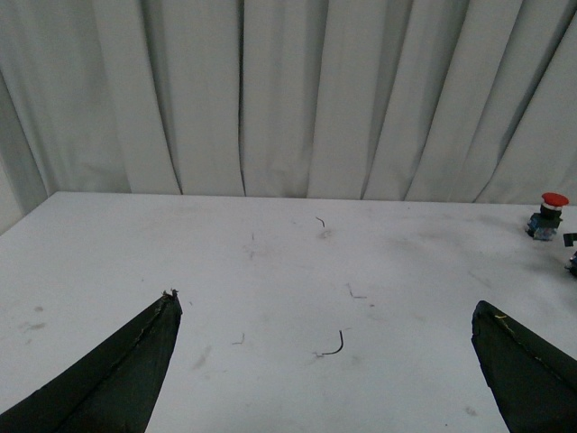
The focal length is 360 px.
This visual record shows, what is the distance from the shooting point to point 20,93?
571mm

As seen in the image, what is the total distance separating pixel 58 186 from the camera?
687 mm

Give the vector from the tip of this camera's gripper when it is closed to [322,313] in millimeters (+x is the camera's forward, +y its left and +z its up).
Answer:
(346, -32, -93)

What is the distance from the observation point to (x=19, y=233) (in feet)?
1.89

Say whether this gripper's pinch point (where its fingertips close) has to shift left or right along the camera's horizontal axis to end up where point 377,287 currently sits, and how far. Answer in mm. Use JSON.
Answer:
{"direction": "right", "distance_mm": 112}

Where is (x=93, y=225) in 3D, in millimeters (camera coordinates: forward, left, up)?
(599, 328, -7)

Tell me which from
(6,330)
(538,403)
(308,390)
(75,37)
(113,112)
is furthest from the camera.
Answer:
(113,112)

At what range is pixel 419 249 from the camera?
576 mm

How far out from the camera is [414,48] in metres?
0.54

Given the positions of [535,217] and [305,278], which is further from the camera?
[535,217]

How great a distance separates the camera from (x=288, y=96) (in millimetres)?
582

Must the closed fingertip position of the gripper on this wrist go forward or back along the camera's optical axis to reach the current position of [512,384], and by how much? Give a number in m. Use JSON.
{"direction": "back", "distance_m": 0.018}

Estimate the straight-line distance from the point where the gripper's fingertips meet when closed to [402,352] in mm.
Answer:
345

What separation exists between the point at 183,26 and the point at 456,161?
500 millimetres

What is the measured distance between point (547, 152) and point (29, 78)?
88.0cm

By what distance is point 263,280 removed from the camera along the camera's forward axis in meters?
0.50

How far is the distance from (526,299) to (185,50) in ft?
1.97

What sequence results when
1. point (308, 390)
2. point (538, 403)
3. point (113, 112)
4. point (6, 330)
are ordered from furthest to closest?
point (113, 112) > point (6, 330) > point (308, 390) > point (538, 403)

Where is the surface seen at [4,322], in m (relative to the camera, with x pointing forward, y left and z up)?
(0.420, 0.336, -0.119)

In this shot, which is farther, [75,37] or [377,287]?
[75,37]

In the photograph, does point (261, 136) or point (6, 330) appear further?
point (261, 136)

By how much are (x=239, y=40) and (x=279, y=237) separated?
12.14 inches

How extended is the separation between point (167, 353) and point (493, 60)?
0.62 meters

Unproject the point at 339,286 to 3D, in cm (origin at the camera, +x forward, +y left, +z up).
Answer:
(49.3, -6.9, -8.9)

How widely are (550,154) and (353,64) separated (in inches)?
15.82

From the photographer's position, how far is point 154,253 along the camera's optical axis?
541mm

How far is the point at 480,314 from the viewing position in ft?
0.32
